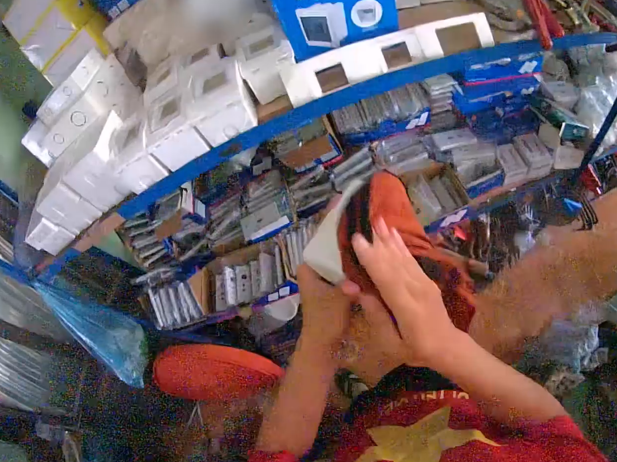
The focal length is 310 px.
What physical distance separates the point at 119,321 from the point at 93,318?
3.17 inches

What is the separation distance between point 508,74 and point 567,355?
3.213 feet

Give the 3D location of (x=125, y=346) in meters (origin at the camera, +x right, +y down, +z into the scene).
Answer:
(-0.505, 0.300, 0.669)

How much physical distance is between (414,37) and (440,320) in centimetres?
35.3

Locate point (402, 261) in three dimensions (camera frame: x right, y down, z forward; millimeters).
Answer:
(84, 27, 262)

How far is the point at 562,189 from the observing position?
3.526ft

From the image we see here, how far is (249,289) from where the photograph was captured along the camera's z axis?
879 mm

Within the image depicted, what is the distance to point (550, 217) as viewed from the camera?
1.083 metres

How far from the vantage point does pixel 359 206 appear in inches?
9.30

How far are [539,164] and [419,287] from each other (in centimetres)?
74.9

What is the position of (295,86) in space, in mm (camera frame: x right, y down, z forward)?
(-23, -184, 359)

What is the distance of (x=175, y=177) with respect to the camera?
0.407 meters

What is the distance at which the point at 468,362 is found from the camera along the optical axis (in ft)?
0.833

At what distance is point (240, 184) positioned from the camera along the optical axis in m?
0.953

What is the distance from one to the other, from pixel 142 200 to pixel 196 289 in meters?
0.475

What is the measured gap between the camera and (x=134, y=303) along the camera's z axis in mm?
774

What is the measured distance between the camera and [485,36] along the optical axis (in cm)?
31.2
